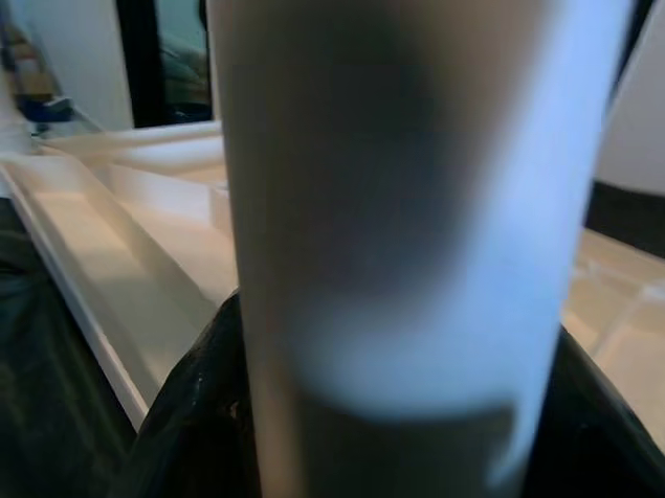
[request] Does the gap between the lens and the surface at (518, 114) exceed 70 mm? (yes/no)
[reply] No.
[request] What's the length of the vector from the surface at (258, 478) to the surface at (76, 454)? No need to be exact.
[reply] They're about 14 cm apart.
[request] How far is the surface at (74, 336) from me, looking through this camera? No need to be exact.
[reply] It's 21 cm away.
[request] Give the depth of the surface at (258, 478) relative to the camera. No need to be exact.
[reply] I'd say 7 cm.
